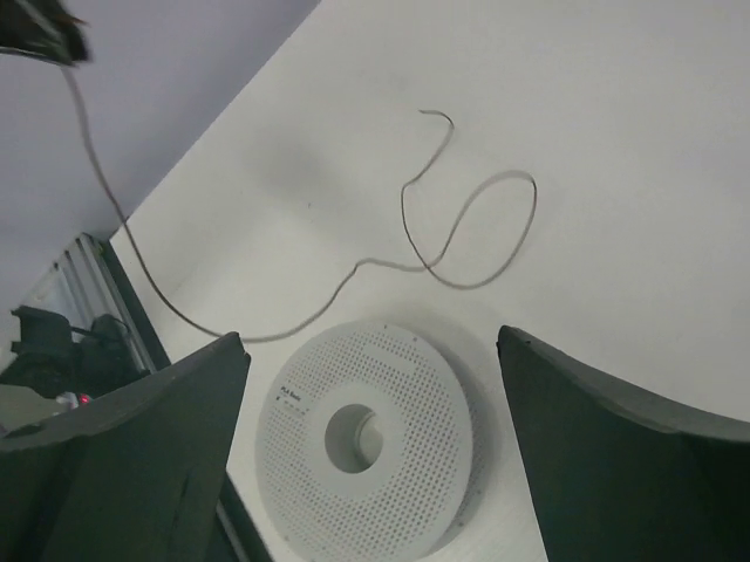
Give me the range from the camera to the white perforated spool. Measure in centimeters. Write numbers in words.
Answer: Thirty-four centimetres.
